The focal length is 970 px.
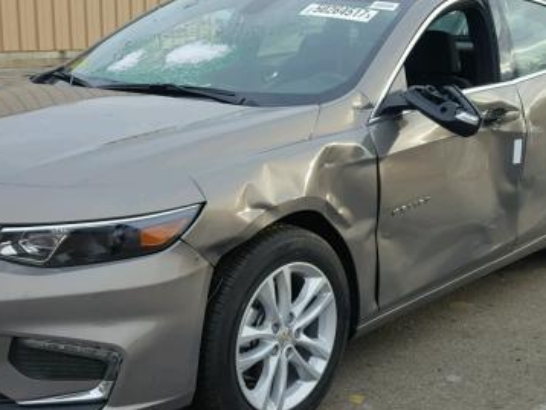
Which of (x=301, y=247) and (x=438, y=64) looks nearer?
(x=301, y=247)

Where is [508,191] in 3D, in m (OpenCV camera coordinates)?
(1.06, -0.06, 4.39)

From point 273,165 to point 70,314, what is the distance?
859 mm

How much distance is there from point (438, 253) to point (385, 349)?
0.52 metres

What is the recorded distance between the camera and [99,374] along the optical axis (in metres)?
2.78

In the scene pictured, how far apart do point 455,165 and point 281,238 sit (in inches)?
43.7

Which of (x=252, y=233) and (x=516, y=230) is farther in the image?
(x=516, y=230)

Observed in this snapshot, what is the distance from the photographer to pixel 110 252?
9.08 ft

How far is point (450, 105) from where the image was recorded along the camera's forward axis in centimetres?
366

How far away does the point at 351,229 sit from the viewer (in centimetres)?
346

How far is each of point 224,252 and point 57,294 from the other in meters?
0.54

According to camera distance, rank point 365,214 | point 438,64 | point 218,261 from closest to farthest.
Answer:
point 218,261 → point 365,214 → point 438,64

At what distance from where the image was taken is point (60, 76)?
170 inches

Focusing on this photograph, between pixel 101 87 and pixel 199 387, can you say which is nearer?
pixel 199 387

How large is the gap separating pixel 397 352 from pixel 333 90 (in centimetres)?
121

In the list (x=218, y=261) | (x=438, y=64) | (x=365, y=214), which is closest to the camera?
(x=218, y=261)

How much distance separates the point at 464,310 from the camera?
15.4 feet

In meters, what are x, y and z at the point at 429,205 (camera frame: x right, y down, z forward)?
(0.61, 0.00, 3.83)

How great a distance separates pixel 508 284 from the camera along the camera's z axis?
515 centimetres

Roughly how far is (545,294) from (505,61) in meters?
1.24

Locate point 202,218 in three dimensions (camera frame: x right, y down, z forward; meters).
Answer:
(-0.21, 0.04, 2.89)

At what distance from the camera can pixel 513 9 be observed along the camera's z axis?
476cm

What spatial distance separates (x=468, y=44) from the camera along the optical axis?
4.47m
